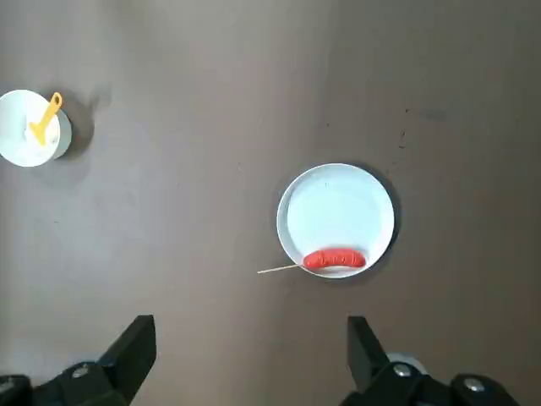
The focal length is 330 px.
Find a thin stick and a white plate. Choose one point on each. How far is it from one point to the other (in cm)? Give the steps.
Thin stick: at (293, 266), depth ≈ 54.8 cm
White plate: at (335, 206), depth ≈ 52.9 cm
Gap across the image ≈ 11.9 cm
Depth gap = 54.8 − 52.9 = 1.9 cm
Distance = √(gap across the image² + depth gap²) = √(11.9² + 1.9²) = 12.1 cm
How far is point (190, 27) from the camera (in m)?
0.515
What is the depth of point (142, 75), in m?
0.531
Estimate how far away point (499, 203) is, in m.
0.509
